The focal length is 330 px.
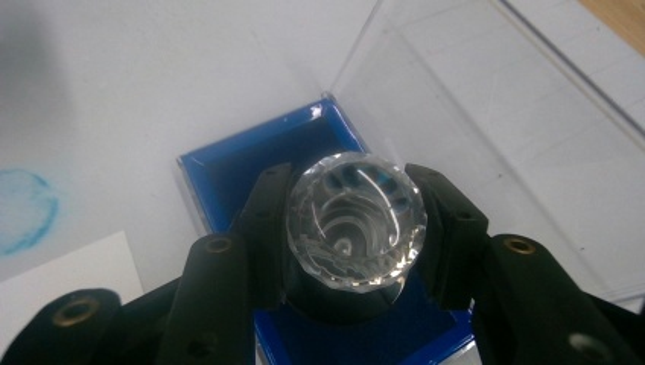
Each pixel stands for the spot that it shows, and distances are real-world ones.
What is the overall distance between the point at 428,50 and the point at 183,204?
0.589ft

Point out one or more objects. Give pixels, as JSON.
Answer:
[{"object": "round stamp", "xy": [355, 221]}]

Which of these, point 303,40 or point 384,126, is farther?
point 303,40

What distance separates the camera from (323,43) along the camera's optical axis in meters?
0.22

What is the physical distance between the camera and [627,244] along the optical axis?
0.564 feet

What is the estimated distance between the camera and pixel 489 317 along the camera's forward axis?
6.8 cm

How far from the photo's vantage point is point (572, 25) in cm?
23.9

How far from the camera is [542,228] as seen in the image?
173 millimetres

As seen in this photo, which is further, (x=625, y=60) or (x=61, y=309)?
(x=625, y=60)

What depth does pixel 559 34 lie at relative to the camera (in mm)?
234

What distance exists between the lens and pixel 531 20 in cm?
23.8

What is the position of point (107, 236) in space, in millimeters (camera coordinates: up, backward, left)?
(-26, -157, 103)

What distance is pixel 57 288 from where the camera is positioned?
0.481 feet

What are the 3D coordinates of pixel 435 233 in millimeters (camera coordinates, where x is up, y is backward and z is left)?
(-13, -81, -28)

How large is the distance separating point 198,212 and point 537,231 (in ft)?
0.57

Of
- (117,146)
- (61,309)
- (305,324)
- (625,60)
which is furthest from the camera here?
(625,60)

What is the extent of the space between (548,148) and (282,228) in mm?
185

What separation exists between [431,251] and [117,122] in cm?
18.0
